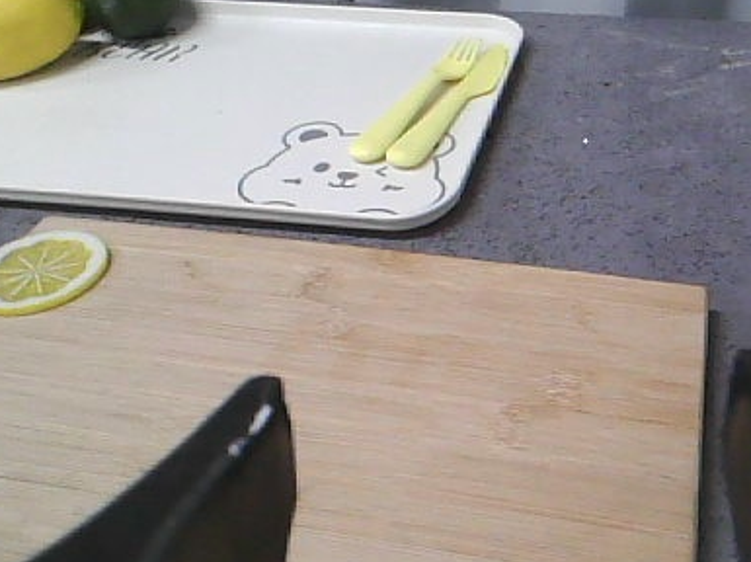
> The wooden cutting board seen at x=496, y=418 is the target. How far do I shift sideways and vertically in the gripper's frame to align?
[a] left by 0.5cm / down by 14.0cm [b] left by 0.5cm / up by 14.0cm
[a]
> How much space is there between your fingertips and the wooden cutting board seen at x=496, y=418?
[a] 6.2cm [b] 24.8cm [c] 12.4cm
[b]
